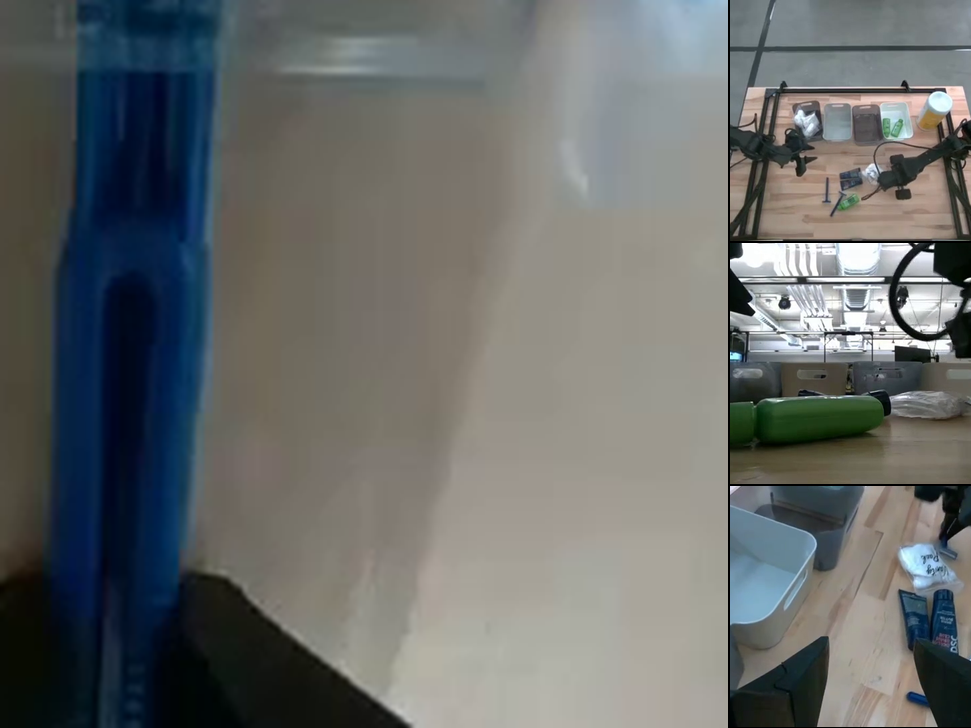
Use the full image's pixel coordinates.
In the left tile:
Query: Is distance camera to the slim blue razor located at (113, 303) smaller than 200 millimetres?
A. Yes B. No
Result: A
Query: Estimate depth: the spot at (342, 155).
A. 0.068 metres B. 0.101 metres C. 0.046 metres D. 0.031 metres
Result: B
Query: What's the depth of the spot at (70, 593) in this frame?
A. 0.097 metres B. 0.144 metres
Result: A
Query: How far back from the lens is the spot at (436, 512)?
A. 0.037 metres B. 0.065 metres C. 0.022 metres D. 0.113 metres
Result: D
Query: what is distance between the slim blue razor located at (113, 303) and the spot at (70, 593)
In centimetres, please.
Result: 2.1 centimetres
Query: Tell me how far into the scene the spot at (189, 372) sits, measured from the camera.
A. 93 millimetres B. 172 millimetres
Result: A
